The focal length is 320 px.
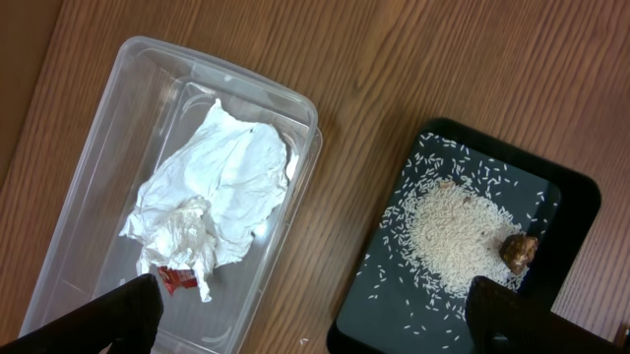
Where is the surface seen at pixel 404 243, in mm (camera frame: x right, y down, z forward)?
(103, 76, 357)

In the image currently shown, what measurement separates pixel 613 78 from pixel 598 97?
0.99 inches

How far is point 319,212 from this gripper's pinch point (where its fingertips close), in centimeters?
27.5

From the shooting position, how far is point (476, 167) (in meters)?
0.348

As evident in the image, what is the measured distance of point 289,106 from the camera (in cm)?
34.1

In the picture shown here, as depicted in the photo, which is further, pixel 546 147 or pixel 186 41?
pixel 186 41

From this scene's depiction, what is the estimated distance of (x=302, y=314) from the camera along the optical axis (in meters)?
0.374

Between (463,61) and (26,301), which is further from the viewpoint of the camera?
(26,301)

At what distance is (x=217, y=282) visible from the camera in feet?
1.249

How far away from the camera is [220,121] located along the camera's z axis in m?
0.363

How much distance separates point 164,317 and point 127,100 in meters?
0.259

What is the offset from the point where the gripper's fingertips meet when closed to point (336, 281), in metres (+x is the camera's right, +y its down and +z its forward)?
(0.028, 0.088, 0.275)

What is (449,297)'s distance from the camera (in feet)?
1.158

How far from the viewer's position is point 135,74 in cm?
30.2

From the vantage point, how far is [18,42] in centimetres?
37.0

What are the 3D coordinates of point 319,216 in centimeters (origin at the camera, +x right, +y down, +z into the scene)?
(0.8, 4.8, 37.0)

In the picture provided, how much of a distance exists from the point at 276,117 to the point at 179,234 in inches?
6.37

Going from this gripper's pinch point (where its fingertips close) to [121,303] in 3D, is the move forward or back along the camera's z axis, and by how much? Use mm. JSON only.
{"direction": "back", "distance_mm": 19}

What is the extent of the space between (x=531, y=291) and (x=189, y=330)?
0.391 metres

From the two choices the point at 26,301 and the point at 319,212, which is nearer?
the point at 319,212

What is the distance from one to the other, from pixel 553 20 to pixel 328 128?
27.0cm

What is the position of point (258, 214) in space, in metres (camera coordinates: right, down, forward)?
(-0.060, 0.044, 0.359)

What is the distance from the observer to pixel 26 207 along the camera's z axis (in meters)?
0.406

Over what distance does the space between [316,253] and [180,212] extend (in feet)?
0.514

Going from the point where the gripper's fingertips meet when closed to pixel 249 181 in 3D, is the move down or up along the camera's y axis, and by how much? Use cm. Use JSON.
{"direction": "up", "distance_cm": 2.8}
